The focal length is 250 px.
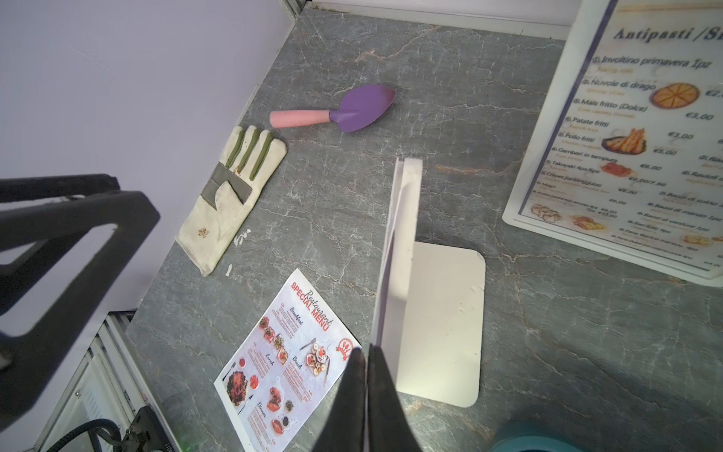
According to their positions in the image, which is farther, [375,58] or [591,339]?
[375,58]

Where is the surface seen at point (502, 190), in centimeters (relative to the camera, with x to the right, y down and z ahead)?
(16.0, -3.1, 29.1)

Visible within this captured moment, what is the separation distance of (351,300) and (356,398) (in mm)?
264

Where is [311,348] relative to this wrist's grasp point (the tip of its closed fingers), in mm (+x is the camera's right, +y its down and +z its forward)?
(-67, 106, 235)

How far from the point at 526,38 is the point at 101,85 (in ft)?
1.977

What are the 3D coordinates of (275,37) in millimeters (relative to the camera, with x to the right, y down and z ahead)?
(-189, -363, 541)

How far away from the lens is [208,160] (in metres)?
0.522

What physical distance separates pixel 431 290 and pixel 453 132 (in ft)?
0.621

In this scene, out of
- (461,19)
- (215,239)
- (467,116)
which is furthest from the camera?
(215,239)

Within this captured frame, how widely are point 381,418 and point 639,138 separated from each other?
0.682 feet

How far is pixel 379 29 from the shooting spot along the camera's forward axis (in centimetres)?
42.3

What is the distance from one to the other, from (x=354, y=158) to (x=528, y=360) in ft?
1.003

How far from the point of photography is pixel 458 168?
31.6 centimetres

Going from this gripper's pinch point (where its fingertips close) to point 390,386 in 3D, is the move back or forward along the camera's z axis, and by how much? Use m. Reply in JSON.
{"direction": "back", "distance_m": 0.023}

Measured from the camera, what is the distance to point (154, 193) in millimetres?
473

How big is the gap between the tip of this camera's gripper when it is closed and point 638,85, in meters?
0.191

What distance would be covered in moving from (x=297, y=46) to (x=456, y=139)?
0.374 m

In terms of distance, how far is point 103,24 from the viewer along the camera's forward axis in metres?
0.357

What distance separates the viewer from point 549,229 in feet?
0.833

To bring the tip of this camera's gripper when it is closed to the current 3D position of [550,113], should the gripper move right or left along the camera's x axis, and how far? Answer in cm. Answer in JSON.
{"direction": "right", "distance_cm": 12.4}

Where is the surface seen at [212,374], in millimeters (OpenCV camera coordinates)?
(-229, 219, 383)

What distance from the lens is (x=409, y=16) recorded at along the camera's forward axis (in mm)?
408

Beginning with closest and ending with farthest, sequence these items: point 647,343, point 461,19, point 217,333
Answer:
point 647,343
point 461,19
point 217,333

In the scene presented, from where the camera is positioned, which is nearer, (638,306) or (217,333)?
(638,306)

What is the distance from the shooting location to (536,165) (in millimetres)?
203

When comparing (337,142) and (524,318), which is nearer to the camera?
(524,318)

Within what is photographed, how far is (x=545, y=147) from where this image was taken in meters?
0.187
